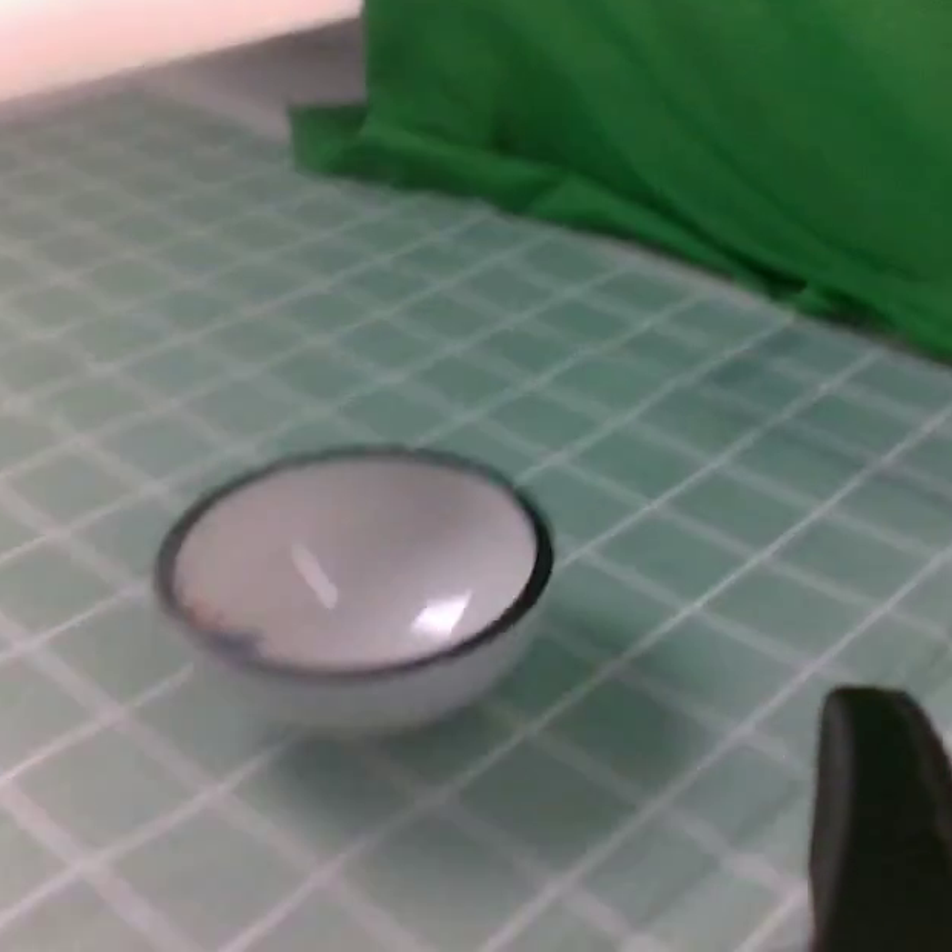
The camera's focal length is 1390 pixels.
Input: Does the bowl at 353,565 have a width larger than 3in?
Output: Yes.
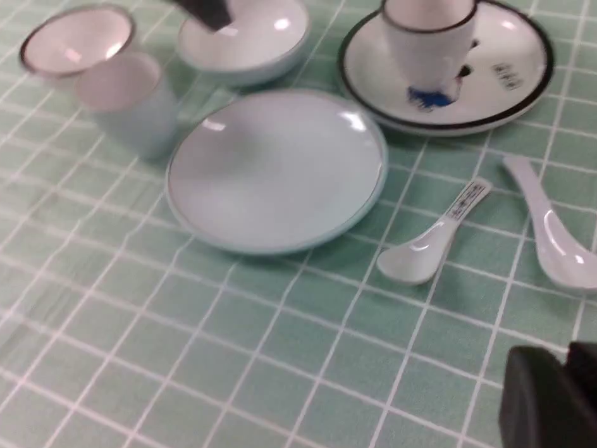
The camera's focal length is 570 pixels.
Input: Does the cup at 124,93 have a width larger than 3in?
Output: No.
